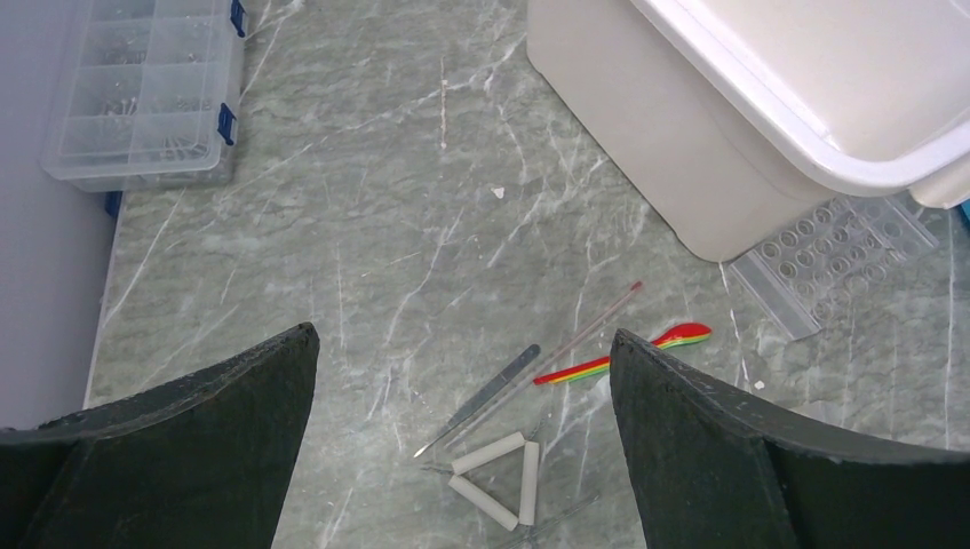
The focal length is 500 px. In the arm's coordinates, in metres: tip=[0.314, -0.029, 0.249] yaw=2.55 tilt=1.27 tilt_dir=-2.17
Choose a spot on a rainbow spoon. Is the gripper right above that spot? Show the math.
Rainbow spoon: pixel (689, 332)
Where the gripper would land: (470, 418)
Offset right in the image ≈ 0.169 m
Offset up in the image ≈ 0.066 m
Image right, in the arm's axes = (cos(yaw), sin(yaw)) = (cos(2.55), sin(2.55)) = (-0.830, 0.558)
Image up, in the arm's axes = (-sin(yaw), cos(yaw)) = (-0.558, -0.830)
Move = offset right · image right + offset up · image up = 0.169 · (-0.830, 0.558) + 0.066 · (-0.558, -0.830) = (-0.177, 0.040) m
Goal = tip + move = (0.314, -0.029) + (-0.177, 0.040) = (0.137, 0.011) m
Length of the move = √((-0.177)² + 0.040²) = 0.181 m
Lined up (within 0.02 m)? 0.181 ≥ 0.02, so no
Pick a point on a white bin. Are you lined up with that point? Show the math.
White bin: pixel (762, 105)
Where the gripper would land: (470, 418)
Offset right in the image ≈ 0.147 m
Offset up in the image ≈ 0.135 m
Image right, in the arm's axes = (cos(yaw), sin(yaw)) = (cos(2.55), sin(2.55)) = (-0.830, 0.558)
Image up, in the arm's axes = (-sin(yaw), cos(yaw)) = (-0.558, -0.830)
Move = offset right · image right + offset up · image up = 0.147 · (-0.830, 0.558) + 0.135 · (-0.558, -0.830) = (-0.197, -0.030) m
Goal = tip + move = (0.314, -0.029) + (-0.197, -0.030) = (0.117, -0.059) m
Length of the move = √((-0.197)² + (-0.030)²) = 0.199 m
Lined up (within 0.02 m)? 0.199 ≥ 0.02, so no
